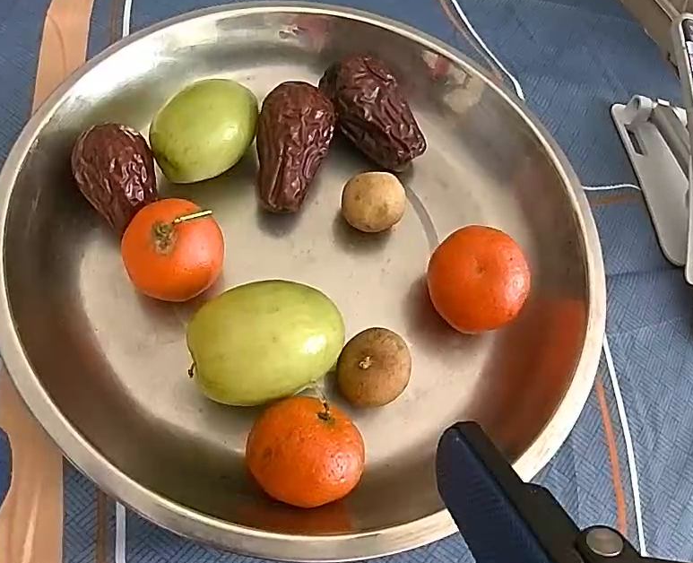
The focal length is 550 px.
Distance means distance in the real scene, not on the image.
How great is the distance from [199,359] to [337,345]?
0.140 ft

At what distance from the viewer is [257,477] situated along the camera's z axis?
0.154 meters

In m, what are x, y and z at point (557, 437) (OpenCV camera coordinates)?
(0.071, 0.049, 0.166)

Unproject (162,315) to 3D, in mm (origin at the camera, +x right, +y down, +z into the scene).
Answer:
(-65, 12, 189)

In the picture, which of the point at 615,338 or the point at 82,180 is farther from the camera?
the point at 615,338

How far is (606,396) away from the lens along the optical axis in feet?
0.696

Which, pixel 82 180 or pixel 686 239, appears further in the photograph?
pixel 686 239

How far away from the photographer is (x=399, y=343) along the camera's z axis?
0.595ft

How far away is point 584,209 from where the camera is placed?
21.1 cm

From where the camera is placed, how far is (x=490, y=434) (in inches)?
7.18

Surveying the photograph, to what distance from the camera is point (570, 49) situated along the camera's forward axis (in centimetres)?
31.8

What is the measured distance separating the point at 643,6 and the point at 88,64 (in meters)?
0.480

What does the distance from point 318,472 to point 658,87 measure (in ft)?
1.140

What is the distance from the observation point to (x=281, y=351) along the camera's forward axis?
0.159m

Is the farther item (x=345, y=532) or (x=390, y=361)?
(x=390, y=361)

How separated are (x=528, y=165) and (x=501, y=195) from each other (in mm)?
18

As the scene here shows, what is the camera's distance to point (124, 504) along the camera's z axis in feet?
0.434

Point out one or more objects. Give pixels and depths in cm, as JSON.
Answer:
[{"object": "small fruits", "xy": [265, 342], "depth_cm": 15.8}, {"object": "metal plate", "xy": [564, 188], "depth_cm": 21.7}]
